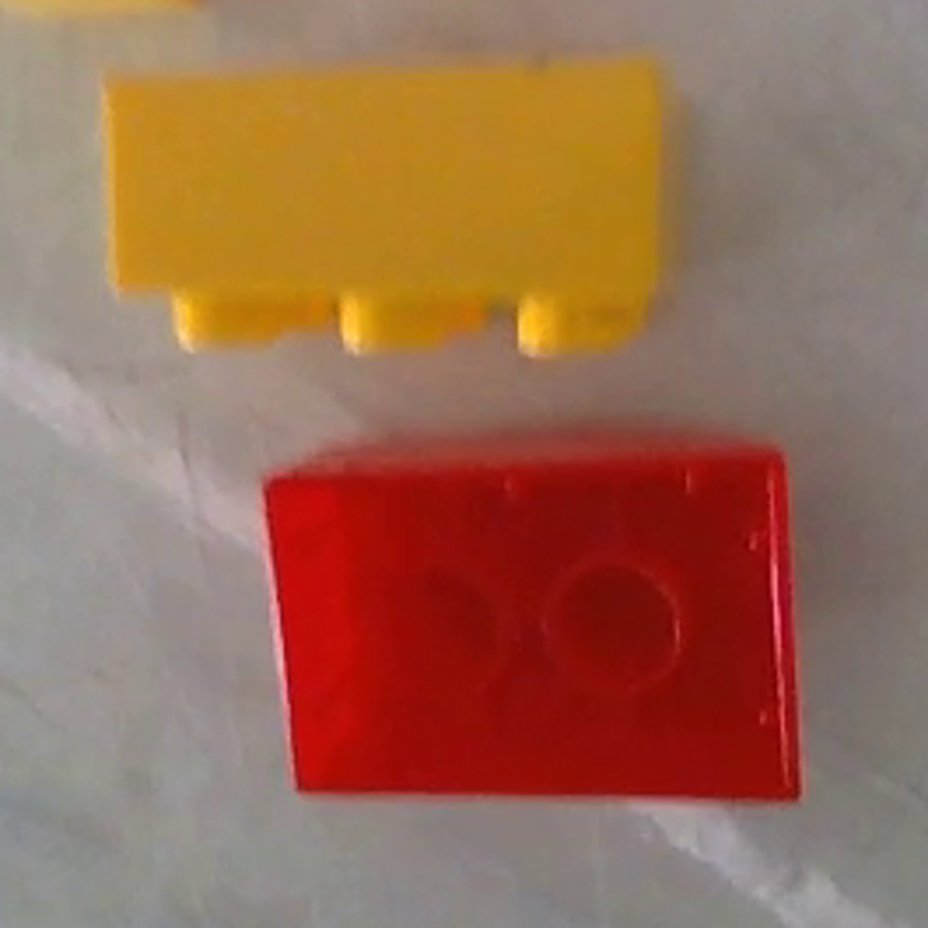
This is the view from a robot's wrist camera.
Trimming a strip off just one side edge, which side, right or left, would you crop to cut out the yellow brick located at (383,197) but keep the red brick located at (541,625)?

Left

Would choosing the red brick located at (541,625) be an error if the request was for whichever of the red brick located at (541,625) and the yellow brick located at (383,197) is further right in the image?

No

